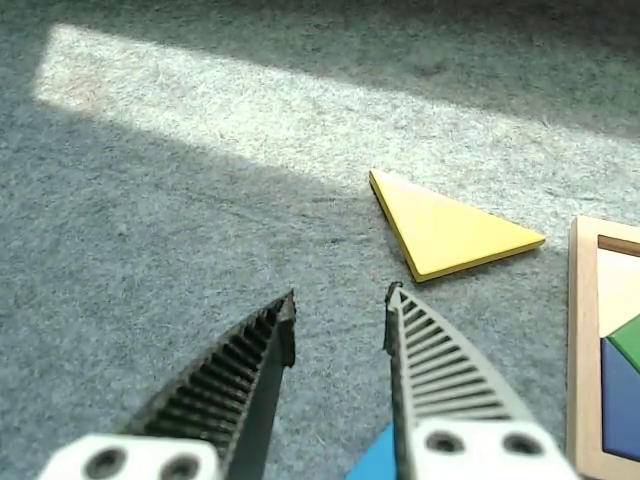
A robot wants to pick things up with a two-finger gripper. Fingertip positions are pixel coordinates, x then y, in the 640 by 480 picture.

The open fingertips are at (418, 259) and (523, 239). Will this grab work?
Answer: No

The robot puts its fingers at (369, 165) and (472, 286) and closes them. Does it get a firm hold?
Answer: Yes

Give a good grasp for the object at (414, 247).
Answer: [[409, 301], [458, 194]]

